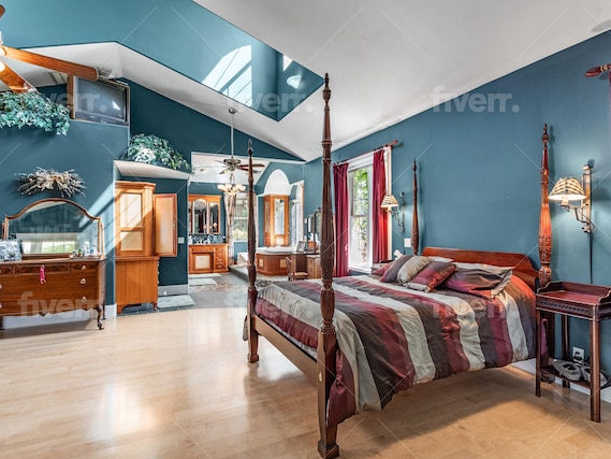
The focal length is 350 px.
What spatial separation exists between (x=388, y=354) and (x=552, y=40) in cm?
287

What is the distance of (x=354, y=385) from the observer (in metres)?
2.04

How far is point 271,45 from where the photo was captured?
14.1ft

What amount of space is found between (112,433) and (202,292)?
4884mm

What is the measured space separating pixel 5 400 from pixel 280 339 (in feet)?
7.14

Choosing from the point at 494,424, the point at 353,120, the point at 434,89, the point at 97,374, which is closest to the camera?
the point at 494,424

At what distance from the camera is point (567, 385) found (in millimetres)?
2896

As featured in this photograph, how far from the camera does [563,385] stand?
9.57 ft

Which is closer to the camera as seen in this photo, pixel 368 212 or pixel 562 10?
pixel 562 10

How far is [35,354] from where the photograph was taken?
369 cm

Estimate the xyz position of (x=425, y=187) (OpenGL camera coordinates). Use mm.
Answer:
(1508, 526, -4361)

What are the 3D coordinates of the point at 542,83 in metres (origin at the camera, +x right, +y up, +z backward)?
(2.10, 1.30, -3.09)

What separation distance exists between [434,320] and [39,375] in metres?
3.48

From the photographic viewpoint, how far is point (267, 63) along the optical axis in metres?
5.62

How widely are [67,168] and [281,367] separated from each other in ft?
13.8

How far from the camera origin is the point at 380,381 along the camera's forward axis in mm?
2138

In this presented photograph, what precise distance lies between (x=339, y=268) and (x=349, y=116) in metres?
2.55

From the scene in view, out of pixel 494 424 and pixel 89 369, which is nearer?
pixel 494 424

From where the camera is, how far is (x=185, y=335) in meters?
4.25

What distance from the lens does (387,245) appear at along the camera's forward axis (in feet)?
16.4

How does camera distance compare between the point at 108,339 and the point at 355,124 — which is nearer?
the point at 108,339

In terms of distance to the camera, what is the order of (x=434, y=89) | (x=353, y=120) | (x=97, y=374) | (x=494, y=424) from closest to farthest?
1. (x=494, y=424)
2. (x=97, y=374)
3. (x=434, y=89)
4. (x=353, y=120)

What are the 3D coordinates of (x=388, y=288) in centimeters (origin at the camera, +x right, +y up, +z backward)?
(78, -55, -326)
